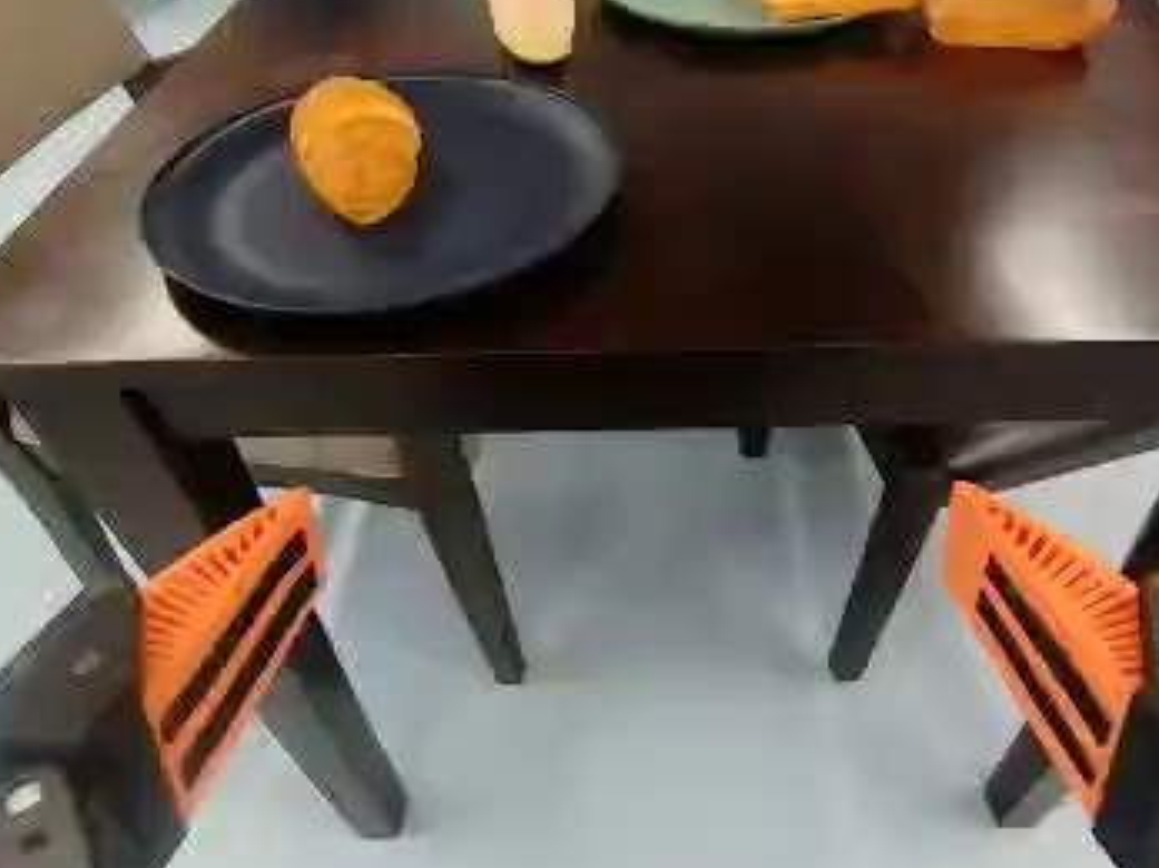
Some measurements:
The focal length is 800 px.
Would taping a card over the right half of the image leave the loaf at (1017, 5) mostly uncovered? no
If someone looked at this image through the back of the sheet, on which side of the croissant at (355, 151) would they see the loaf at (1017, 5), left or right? left
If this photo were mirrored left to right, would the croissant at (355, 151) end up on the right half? yes
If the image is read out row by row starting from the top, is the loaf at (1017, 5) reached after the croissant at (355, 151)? no
